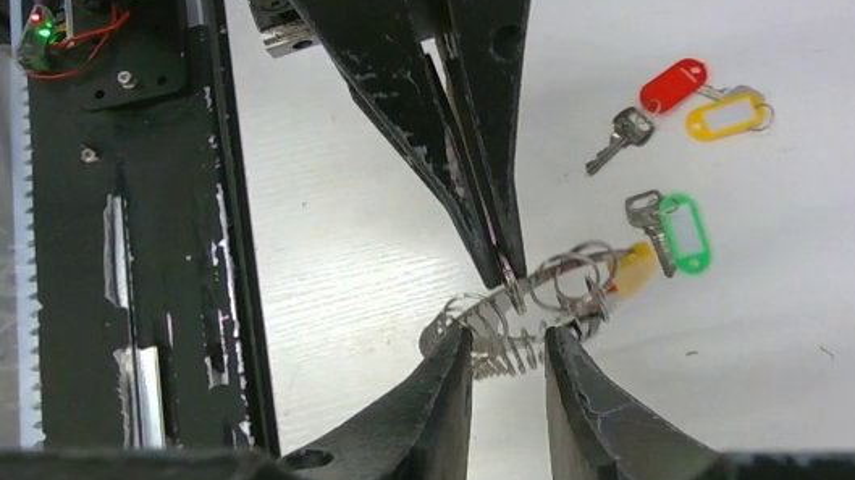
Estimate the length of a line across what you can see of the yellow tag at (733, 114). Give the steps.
Physical size: about 4.9 cm
Opposite edges: (687, 130), (764, 104)
Size in the image = sqrt((764 - 687)^2 + (130 - 104)^2) = 81 px
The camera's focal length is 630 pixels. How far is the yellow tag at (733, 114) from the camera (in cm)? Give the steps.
Depth = focal length * physical size / size in the image = 630 * 4.9 / 81 = 38.1 cm
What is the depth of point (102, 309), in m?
0.362
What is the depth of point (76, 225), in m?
0.375
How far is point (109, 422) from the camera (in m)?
0.345
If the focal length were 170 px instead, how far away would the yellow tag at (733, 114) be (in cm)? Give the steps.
Depth = focal length * physical size / size in the image = 170 * 4.9 / 81 = 10.3 cm
